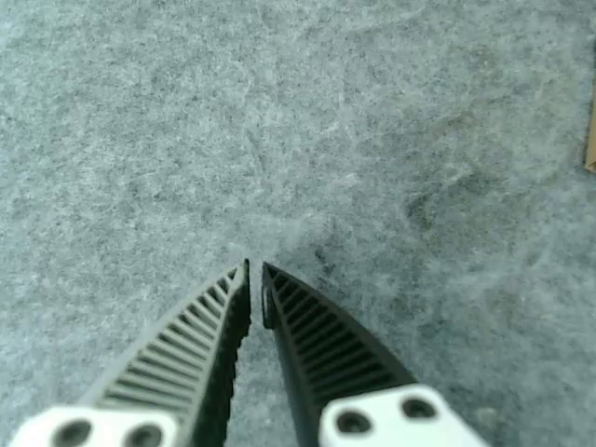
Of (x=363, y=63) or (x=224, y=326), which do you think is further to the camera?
(x=363, y=63)

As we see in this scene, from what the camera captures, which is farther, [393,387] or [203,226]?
[203,226]

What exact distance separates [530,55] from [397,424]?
162 mm

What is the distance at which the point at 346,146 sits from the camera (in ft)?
0.526

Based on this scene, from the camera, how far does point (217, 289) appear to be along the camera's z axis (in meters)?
0.119

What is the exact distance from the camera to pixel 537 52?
0.171m

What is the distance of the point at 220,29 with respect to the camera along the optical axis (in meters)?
0.173

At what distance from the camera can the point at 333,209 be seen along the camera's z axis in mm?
154

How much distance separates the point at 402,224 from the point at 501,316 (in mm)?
45

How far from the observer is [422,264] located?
149mm

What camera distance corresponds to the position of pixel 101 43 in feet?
0.567

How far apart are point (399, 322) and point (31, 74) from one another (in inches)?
6.81

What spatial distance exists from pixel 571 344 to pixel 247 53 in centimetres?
16.0

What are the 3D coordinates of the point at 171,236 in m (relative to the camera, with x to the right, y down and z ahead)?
(-0.046, 0.003, 0.152)

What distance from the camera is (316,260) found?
0.490 ft

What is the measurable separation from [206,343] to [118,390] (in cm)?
2.1

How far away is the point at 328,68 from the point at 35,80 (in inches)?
4.63

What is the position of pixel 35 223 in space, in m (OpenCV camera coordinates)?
(-0.096, -0.002, 0.155)

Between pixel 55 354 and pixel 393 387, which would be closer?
pixel 393 387

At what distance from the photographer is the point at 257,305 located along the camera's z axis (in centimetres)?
14.5

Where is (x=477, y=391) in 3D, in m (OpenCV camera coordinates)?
(0.059, 0.054, 0.139)
